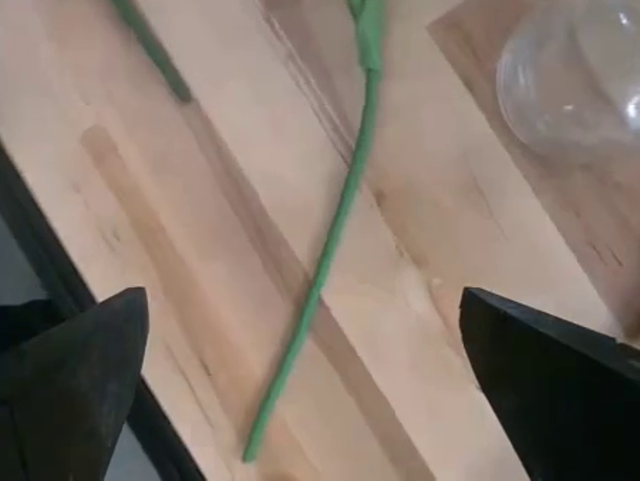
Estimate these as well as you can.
what move, relative to the hand itself, reaches the empty vase at (600,67)
To get to the empty vase at (600,67): 10.3 centimeters to the right, 5.1 centimeters up and 6.9 centimeters forward.

